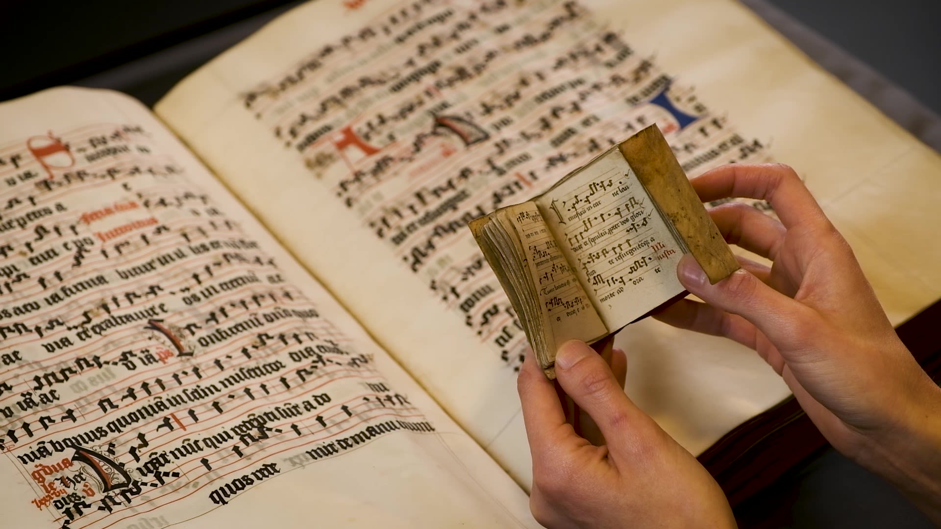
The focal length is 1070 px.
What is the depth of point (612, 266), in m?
0.460
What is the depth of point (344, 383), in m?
0.527
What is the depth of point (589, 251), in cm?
46.0
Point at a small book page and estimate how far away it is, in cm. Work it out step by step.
Position in the image: (613, 240)
Edges: (581, 170), (649, 310)
Span in the image = sqrt((649 - 581)^2 + (310 - 170)^2) = 156 px
Real span ≈ 6.6 cm
Distance = focal length * real span / span in the image = 1070 * 6.6 / 156 = 45.3 cm
